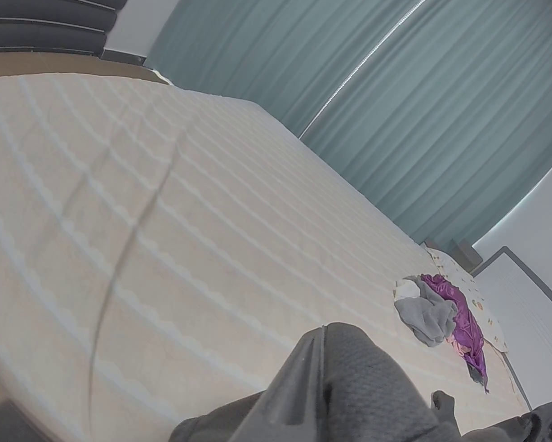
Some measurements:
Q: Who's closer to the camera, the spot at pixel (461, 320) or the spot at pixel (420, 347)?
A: The spot at pixel (420, 347) sits closer.
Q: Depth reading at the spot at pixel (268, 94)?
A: 161.1 cm from the camera.
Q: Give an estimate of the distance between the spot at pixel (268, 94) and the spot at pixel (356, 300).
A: My estimate is 159.8 cm.
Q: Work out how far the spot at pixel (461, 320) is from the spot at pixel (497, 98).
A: Roughly 162.4 cm in a straight line.
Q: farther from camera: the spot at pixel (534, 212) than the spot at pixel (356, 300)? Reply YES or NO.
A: YES
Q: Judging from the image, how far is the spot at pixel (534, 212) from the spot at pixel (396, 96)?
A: It comes to 139.0 cm.
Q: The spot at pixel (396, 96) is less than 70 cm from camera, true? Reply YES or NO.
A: NO
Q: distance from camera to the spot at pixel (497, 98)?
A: 104.5 cm or so.
